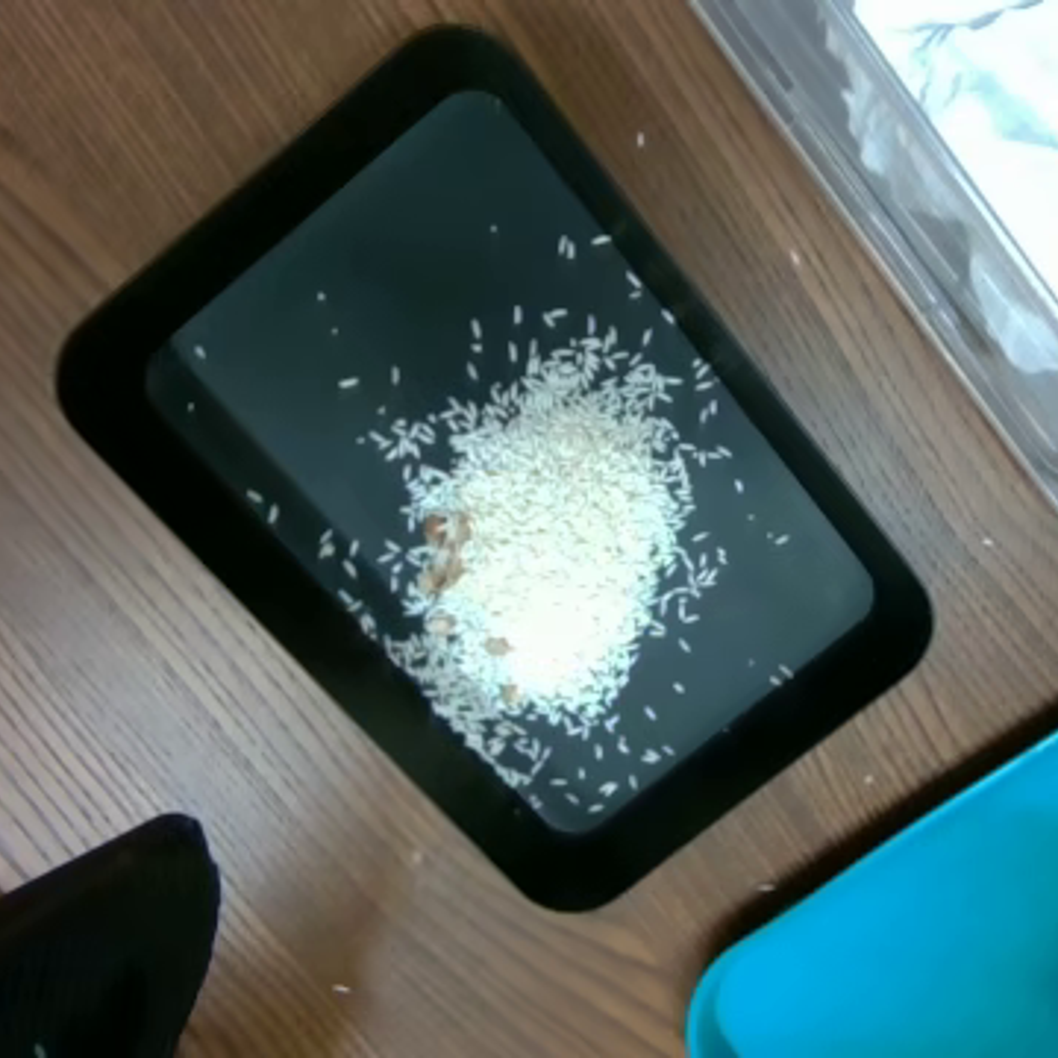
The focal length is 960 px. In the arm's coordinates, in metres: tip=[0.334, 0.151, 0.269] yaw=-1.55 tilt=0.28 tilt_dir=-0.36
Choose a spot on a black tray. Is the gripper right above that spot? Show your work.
Black tray: pixel (374, 251)
Spot straight below the gripper: (596, 482)
Offset right in the image ~ -0.078 m
Offset up in the image ~ 0.084 m
Image right, in the arm's axes = (cos(yaw), sin(yaw)) = (cos(-1.55), sin(-1.55)) = (0.021, -1.000)
Image up, in the arm's axes = (-sin(yaw), cos(yaw)) = (1.000, 0.021)
Move = offset right * image right + offset up * image up = -0.078 * (0.021, -1.000) + 0.084 * (1.000, 0.021) = (0.082, 0.080) m
Target = tip + move = (0.334, 0.151) + (0.082, 0.080) = (0.416, 0.231) m
Distance to move = sqrt(0.082**2 + 0.080**2) = 0.115 m
Lined up (within 0.02 m)? 0.115 >= 0.02, so no
